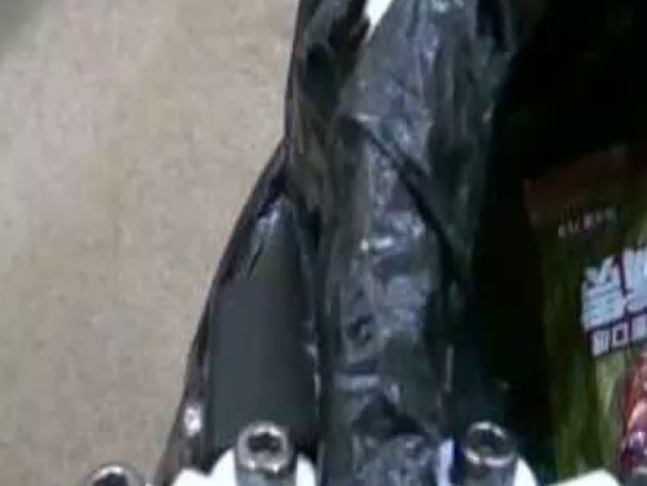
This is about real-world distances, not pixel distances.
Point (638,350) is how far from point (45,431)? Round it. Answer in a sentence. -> Point (638,350) lies at a distance from point (45,431) of about 38 centimeters.
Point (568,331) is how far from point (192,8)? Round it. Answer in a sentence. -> Point (568,331) lies at a distance from point (192,8) of about 53 centimeters.
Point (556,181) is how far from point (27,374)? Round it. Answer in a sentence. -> Point (556,181) lies at a distance from point (27,374) of about 38 centimeters.
